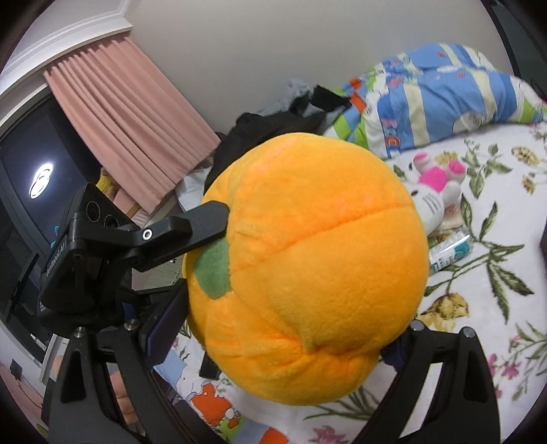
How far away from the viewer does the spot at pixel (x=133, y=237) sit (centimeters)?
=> Close to 7.8 centimetres.
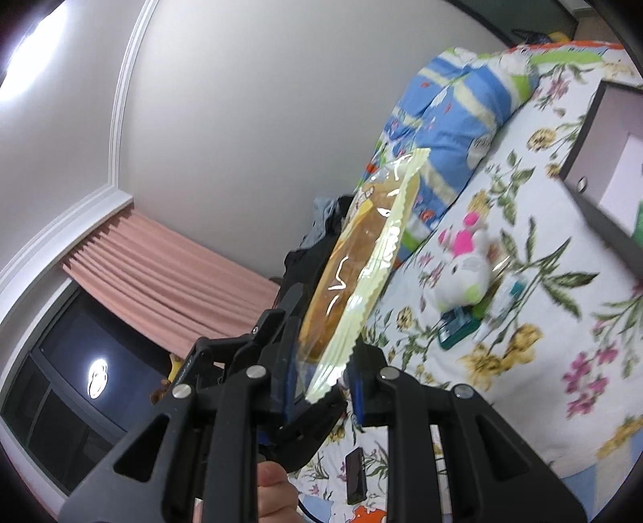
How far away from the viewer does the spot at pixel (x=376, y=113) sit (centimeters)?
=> Close to 109.2 centimetres.
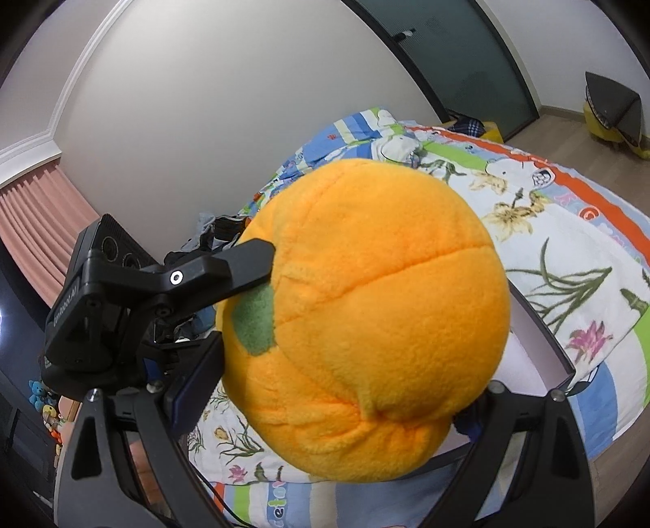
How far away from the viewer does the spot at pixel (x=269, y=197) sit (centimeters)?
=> Close to 100.7 centimetres.
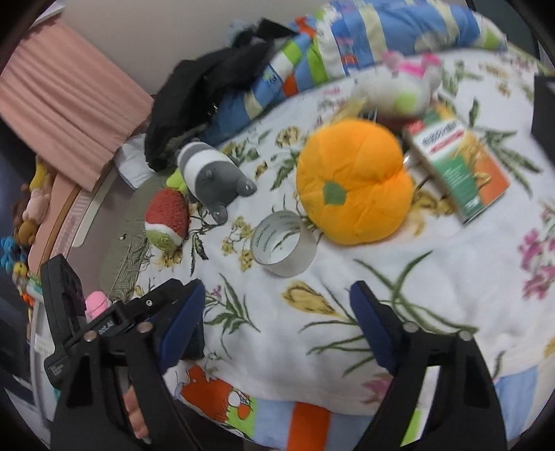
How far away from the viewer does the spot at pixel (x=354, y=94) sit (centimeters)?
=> Close to 28.1 centimetres.
